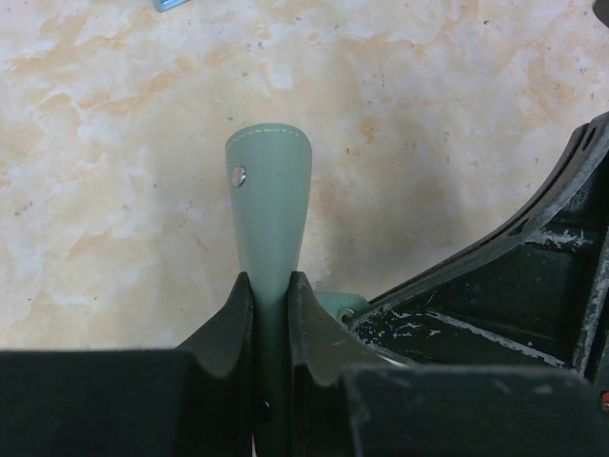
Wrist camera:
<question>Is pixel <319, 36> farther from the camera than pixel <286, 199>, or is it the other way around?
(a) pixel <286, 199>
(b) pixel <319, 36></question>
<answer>b</answer>
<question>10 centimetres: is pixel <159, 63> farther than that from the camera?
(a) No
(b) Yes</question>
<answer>b</answer>
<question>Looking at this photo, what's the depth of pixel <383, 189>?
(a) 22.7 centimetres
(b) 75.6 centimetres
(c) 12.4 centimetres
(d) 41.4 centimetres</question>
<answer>a</answer>
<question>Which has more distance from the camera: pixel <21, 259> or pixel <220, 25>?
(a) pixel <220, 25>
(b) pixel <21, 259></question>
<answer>a</answer>
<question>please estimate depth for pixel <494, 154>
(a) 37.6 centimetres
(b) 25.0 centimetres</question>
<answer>b</answer>
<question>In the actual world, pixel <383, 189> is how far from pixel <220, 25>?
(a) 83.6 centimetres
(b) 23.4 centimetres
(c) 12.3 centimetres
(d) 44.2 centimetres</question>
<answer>c</answer>
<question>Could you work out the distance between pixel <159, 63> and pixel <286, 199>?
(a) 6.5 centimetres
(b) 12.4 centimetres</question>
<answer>b</answer>
